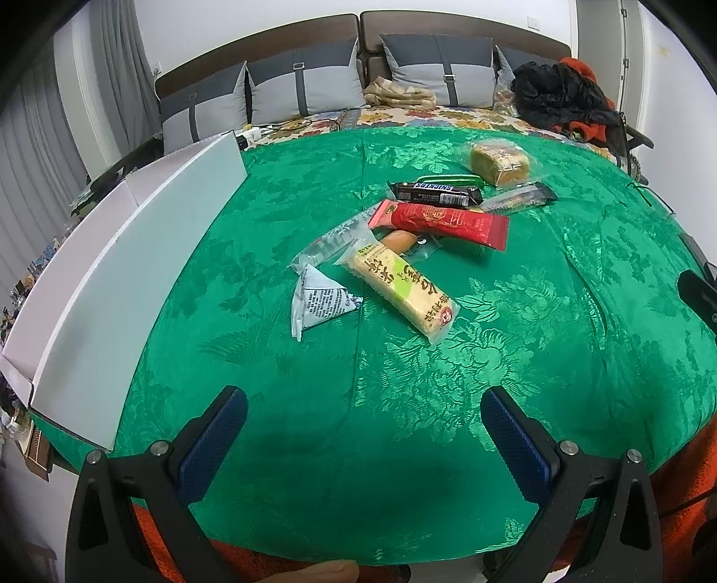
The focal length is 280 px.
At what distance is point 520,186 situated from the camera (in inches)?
11.98

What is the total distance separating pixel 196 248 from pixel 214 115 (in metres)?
1.245

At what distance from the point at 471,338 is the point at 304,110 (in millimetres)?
1286

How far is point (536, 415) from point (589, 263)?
196 mm

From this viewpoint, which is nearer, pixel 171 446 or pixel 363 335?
pixel 171 446

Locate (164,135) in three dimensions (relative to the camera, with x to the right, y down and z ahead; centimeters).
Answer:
(-111.1, -96.9, 102.1)

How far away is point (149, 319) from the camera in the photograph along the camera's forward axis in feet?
0.760

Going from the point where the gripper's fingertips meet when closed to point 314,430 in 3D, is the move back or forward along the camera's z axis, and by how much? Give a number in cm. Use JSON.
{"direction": "forward", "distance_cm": 3.5}

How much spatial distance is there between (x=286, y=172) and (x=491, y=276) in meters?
0.379

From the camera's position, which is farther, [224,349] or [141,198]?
[141,198]

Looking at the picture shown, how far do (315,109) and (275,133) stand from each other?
279 millimetres

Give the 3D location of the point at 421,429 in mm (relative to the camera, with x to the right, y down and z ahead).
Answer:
(37, 76, 159)

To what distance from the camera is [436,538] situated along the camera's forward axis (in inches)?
4.51

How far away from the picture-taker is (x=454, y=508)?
0.125 metres

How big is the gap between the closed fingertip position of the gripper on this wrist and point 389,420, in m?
0.054

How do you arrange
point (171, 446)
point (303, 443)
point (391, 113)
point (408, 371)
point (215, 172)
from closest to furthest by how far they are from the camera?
point (171, 446), point (303, 443), point (408, 371), point (215, 172), point (391, 113)

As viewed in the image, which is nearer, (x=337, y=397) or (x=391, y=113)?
(x=337, y=397)

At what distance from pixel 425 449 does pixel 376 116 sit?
1.122 metres

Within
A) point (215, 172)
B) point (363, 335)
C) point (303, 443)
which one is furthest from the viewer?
point (215, 172)

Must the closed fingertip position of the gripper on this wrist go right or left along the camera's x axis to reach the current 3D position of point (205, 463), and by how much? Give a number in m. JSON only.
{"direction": "left", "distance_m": 0.050}

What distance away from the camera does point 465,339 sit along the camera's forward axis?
19.6 centimetres

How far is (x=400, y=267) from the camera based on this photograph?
20.0 centimetres

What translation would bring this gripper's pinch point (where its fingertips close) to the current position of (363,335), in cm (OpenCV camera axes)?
(0.1, -1.4, 7.6)

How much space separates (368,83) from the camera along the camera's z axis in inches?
40.96

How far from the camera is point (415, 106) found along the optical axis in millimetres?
954

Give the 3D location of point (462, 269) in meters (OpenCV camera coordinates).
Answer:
(0.091, -0.035, 0.238)

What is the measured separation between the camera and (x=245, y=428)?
16.9cm
